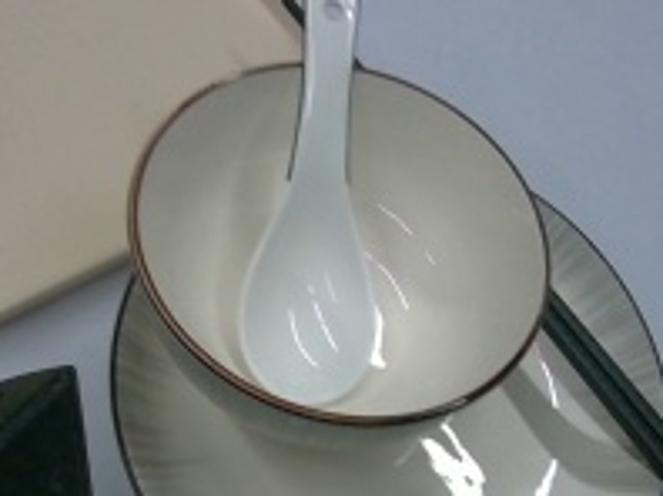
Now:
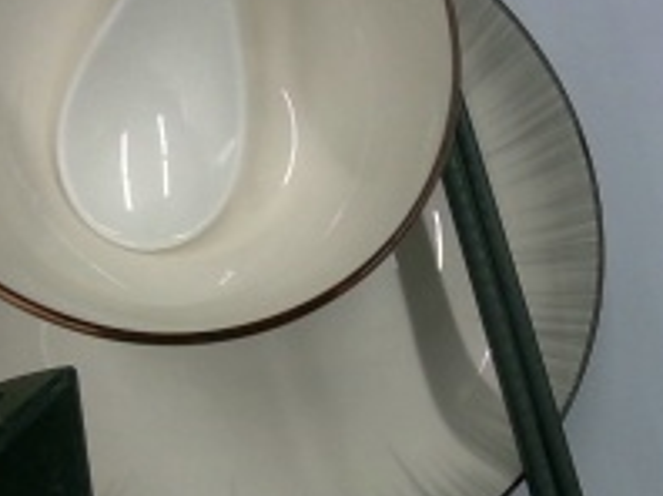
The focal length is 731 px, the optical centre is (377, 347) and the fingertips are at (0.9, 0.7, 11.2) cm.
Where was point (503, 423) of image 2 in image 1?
[627, 462]
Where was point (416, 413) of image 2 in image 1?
[557, 483]
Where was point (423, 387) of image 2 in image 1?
[556, 464]
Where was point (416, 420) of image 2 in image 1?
[558, 487]
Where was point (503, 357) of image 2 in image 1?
[613, 403]
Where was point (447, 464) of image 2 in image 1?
out of view
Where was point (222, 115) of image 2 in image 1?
[356, 292]
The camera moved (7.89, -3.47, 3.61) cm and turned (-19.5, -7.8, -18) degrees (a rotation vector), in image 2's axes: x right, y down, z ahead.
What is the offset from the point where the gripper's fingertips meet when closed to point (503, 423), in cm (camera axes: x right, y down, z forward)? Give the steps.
Same point in image 1: (627, 462)
Lens distortion: small
Without the rotation = (627, 462) rotated by (19.5, 7.8, 18) degrees = (728, 306)
Shift in x = 728 − 503 = 225 px
Pixels from centre = 728 − 377 = 351 px
Depth = (focal length × move right − pixels from centre × move ahead) / shift = (731 × 7.89 − 351 × 3.61) / 225 = (5767.59 − 1267.11) / 225 = 4500.48 / 225 = 20.0 cm
Right of the camera = (x − centre x) × depth / focal length = (503 − 377) × 20.0 / 731 = 3.4 cm
Down from the camera = (y − centre y) × depth / focal length = (423 − 347) × 20.0 / 731 = 2.1 cm
Offset = (right, down, depth) − fingertips = (3.4, 2.1, 20.0) − (0.9, 0.7, 11.2) = (2.5, 1.4, 8.8) cm
Would closing now pinch that exact spot? no
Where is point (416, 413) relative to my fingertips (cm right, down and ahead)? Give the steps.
Same point in image 1: (557, 483)
Lens distortion: small
Without the rotation = (557, 483) rotated by (19.5, 7.8, 18) degrees = (648, 302)
Shift in x = 648 − 416 = 232 px
Pixels from centre = 648 − 377 = 271 px
Depth = (focal length × move right − pixels from centre × move ahead) / shift = (731 × 7.89 − 271 × 3.61) / 232 = (5767.59 − 978.31) / 232 = 4789.28 / 232 = 20.6 cm
Right of the camera = (x − centre x) × depth / focal length = (416 − 377) × 20.6 / 731 = 1.1 cm
Down from the camera = (y − centre y) × depth / focal length = (413 − 347) × 20.6 / 731 = 1.9 cm
Offset = (right, down, depth) − fingertips = (1.1, 1.9, 20.6) − (0.9, 0.7, 11.2) = (0.2, 1.2, 9.4) cm
Would closing now pinch that exact spot? no
